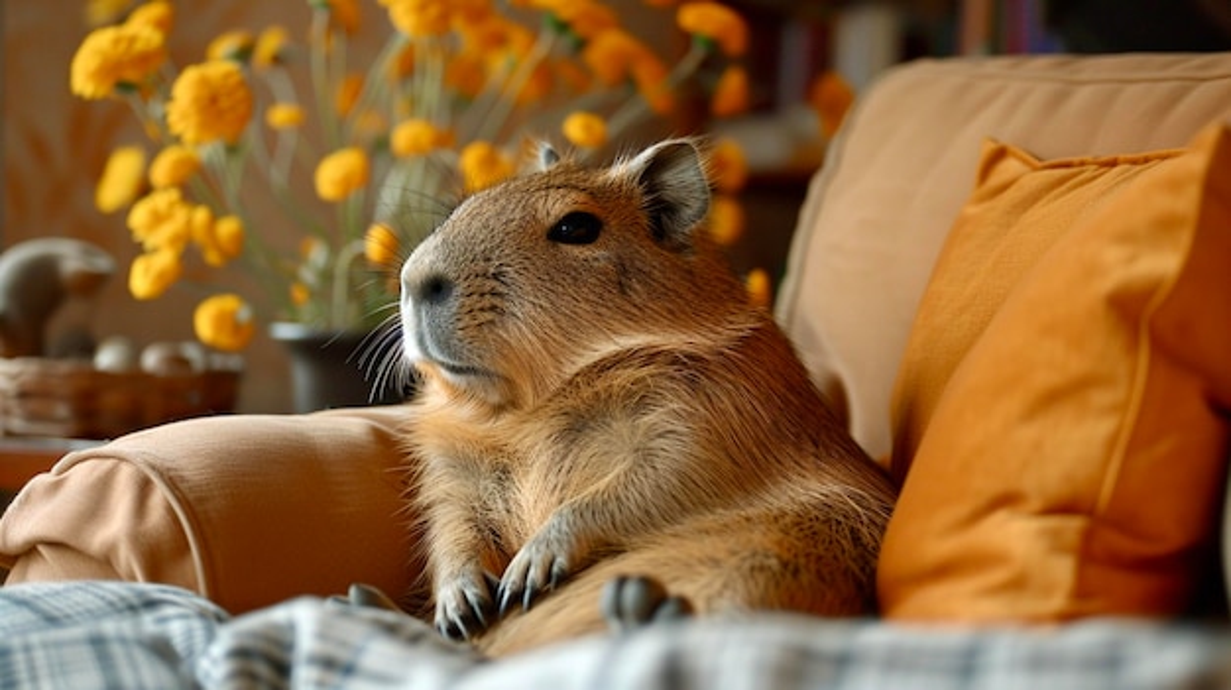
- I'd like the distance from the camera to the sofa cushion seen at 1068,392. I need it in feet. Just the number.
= 4.9
